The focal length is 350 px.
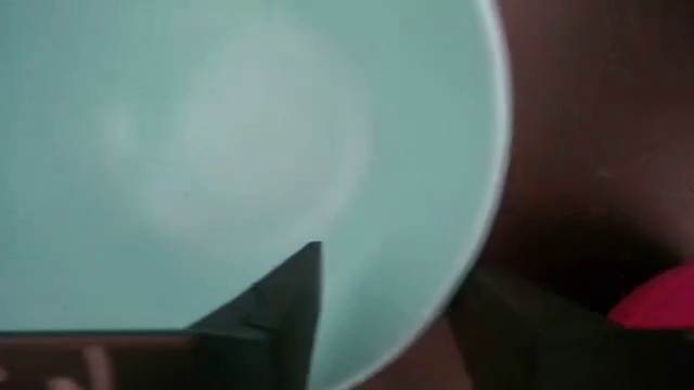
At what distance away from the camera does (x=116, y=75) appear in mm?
152

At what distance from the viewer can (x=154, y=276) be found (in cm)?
15.4

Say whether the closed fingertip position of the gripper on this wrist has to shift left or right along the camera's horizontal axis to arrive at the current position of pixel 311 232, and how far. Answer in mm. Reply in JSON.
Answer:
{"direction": "left", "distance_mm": 27}

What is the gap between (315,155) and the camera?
0.494 feet

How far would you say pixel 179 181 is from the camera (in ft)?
0.515

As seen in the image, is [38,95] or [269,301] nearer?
[269,301]

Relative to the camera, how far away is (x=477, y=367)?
0.266 ft

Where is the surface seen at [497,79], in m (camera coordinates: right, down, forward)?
(0.036, -0.029, 0.085)

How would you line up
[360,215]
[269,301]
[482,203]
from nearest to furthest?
1. [269,301]
2. [482,203]
3. [360,215]

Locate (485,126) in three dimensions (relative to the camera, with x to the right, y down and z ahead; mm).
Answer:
(35, -19, 91)

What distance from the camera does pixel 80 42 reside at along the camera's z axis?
0.488 feet

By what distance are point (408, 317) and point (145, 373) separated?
0.071 m

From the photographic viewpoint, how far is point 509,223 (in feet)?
0.527

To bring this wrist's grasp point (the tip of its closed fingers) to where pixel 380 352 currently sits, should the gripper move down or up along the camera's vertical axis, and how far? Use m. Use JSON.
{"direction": "down", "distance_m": 0.022}

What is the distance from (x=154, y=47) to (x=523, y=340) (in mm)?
172

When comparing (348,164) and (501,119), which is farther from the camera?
(348,164)

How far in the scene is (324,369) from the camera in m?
0.101

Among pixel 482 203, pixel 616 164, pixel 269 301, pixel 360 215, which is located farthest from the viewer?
pixel 616 164

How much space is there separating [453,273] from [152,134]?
0.140 m

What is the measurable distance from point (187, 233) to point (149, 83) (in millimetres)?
68

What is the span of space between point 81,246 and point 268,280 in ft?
0.419

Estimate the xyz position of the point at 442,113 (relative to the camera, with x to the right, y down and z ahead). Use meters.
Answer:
(0.027, -0.025, 0.103)

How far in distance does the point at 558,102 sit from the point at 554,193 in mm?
41

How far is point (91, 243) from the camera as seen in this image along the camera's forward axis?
0.156 meters

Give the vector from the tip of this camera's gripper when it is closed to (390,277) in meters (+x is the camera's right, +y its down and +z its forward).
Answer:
(0.003, 0.006, 0.002)

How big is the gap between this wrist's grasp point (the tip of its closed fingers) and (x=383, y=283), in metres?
0.008

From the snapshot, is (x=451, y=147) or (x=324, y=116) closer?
(x=451, y=147)
